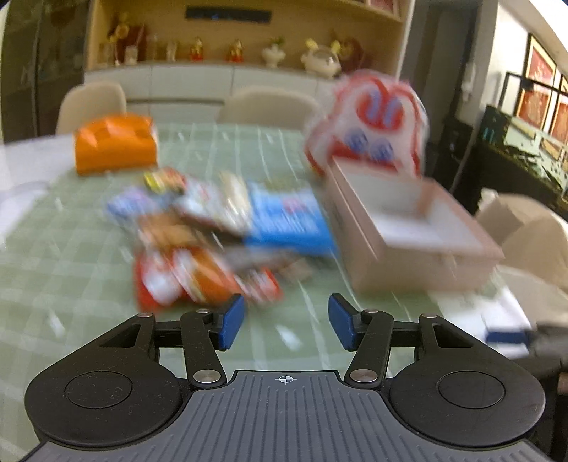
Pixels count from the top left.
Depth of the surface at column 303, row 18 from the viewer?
1147 millimetres
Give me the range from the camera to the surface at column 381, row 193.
404 millimetres
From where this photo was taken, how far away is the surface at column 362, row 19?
1160 millimetres
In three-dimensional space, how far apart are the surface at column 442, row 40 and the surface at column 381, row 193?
3187 millimetres
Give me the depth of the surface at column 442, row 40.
2029 millimetres
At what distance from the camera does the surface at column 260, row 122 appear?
846 millimetres
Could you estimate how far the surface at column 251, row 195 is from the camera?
322 millimetres
